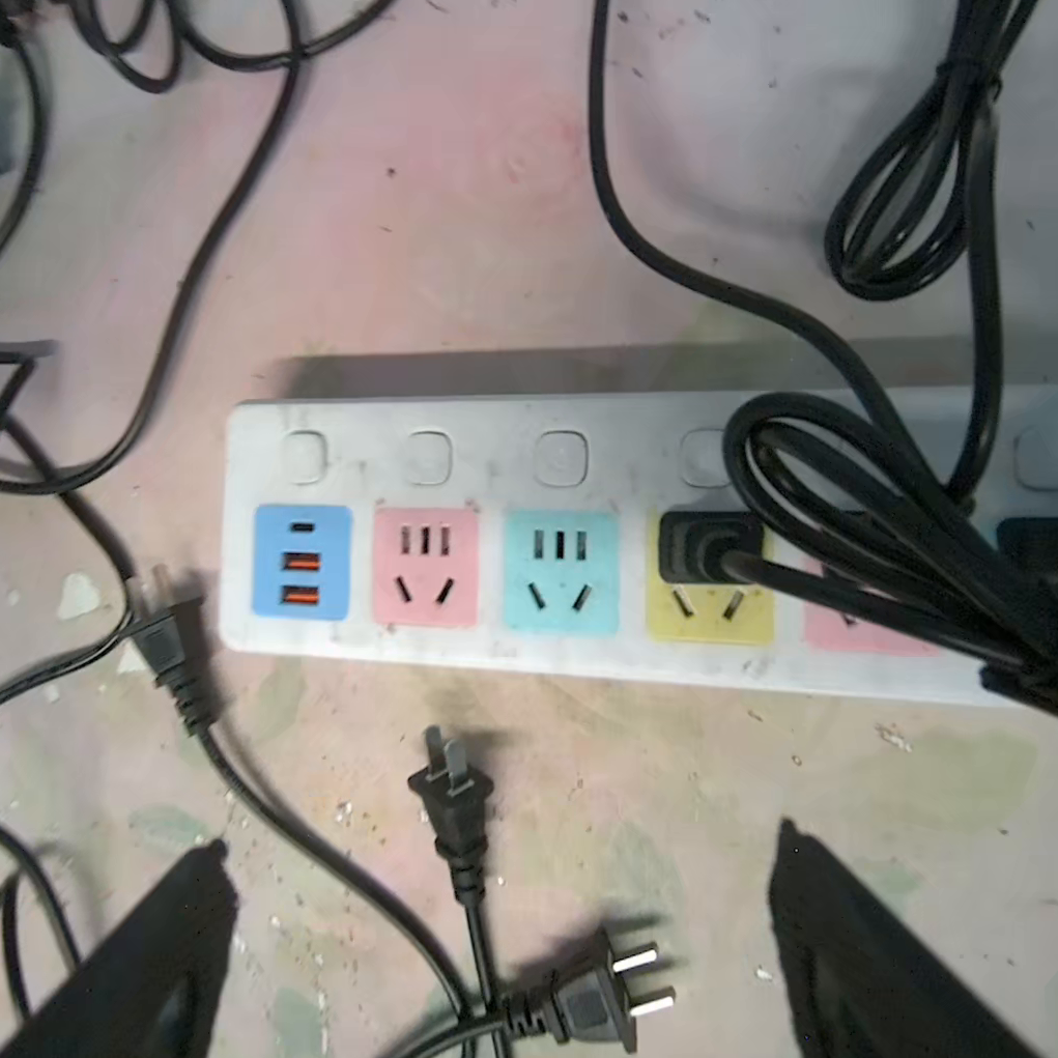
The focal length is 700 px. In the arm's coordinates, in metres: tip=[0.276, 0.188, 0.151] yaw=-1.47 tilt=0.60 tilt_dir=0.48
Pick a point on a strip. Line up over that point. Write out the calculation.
Strip: pixel (493, 476)
Going straight down, the gripper lands at: (593, 676)
Offset right in the picture ~ -0.026 m
Offset up in the picture ~ 0.059 m
Picture right, in the arm's axes = (cos(yaw), sin(yaw)) = (cos(-1.47), sin(-1.47)) = (0.101, -0.995)
Picture up, in the arm's axes = (-sin(yaw), cos(yaw)) = (0.995, 0.101)
Move = offset right * picture right + offset up * picture up = -0.026 * (0.101, -0.995) + 0.059 * (0.995, 0.101) = (0.056, 0.032) m
New position = tip + move = (0.276, 0.188) + (0.056, 0.032) = (0.332, 0.220) m
Length of the move = sqrt(0.056**2 + 0.032**2) = 0.064 m
Lined up before moving (within 0.02 m)? 0.064 >= 0.02, so no
